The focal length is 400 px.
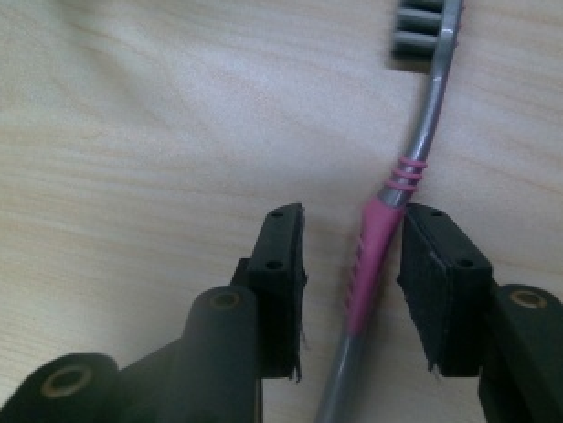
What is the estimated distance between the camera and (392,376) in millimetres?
122

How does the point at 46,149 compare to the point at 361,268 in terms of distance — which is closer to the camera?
the point at 361,268

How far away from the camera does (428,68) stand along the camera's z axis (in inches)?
4.45

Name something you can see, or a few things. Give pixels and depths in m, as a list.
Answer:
- toothbrush (375, 244): 0.095 m

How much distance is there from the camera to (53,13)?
127 millimetres

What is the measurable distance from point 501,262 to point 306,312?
0.202 feet

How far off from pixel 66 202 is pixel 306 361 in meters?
0.091

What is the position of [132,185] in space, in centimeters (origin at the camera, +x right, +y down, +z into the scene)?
(-4.6, -0.8, 12.8)

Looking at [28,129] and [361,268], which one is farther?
[28,129]

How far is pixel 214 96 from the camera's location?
0.122 meters

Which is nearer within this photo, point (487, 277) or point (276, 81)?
point (487, 277)

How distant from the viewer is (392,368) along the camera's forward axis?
4.79 inches

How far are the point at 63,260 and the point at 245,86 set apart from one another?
8.0 cm

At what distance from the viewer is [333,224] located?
120 millimetres

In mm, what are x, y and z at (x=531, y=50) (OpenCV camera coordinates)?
(72, -47, 108)

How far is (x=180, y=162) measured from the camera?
12.6 cm

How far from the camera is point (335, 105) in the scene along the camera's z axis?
11.7 cm

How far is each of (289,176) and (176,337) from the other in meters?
0.063
